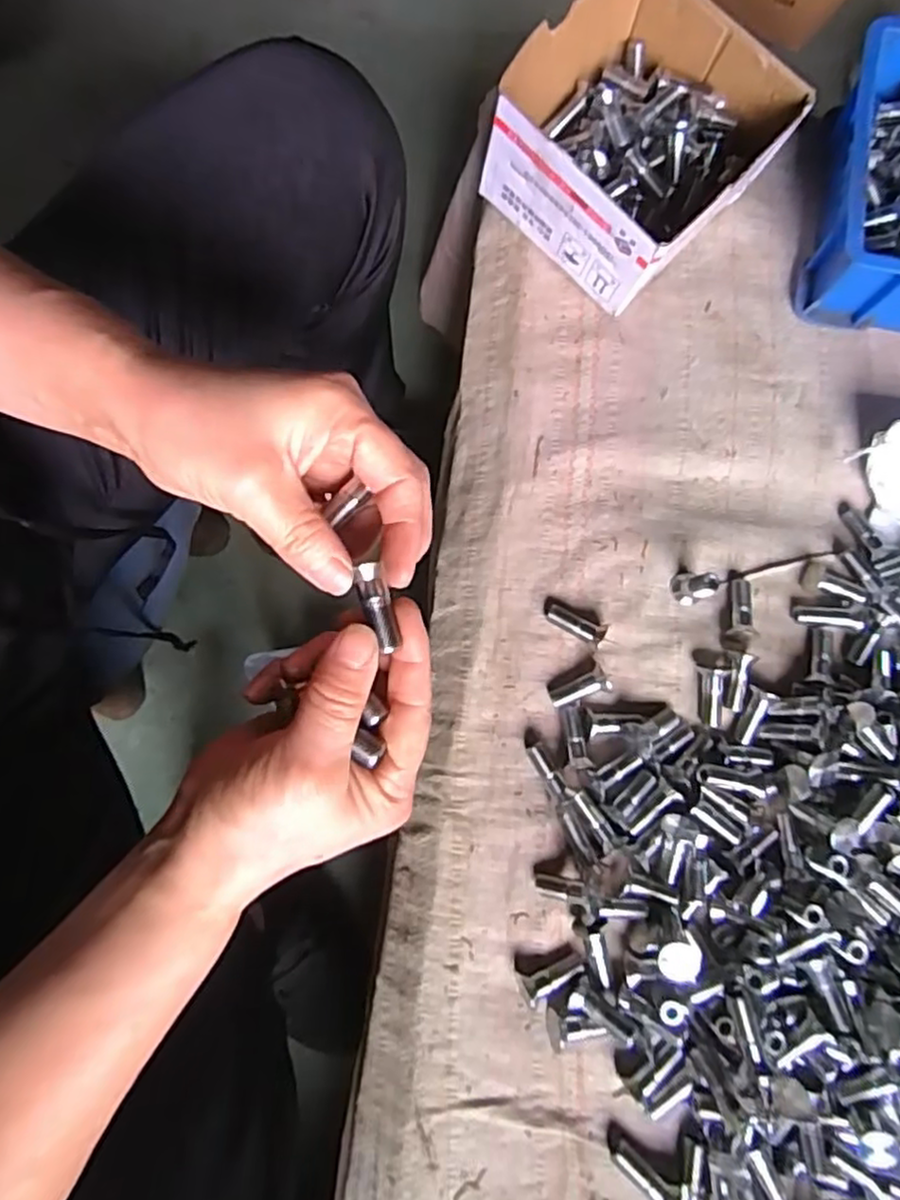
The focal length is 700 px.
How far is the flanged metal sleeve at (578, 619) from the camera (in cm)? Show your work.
Opposite edges: (543, 604), (605, 635)
Real size ≈ 4.1 cm
Size in pixels = √((605 - 543)² + (635 - 604)²) = 69 px
Distance from the camera = focal length × real size / size in pixels = 700 × 4.1 / 69 = 41.6 cm
